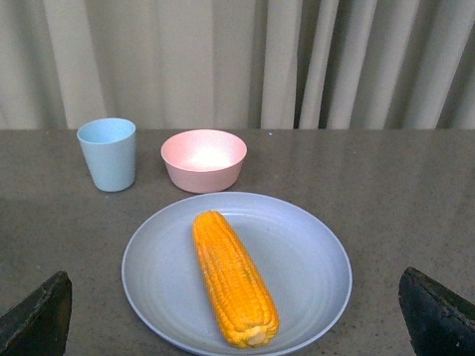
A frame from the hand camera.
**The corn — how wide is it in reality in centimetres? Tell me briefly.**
Close to 4.9 cm.

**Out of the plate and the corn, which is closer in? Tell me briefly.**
Looks like the corn.

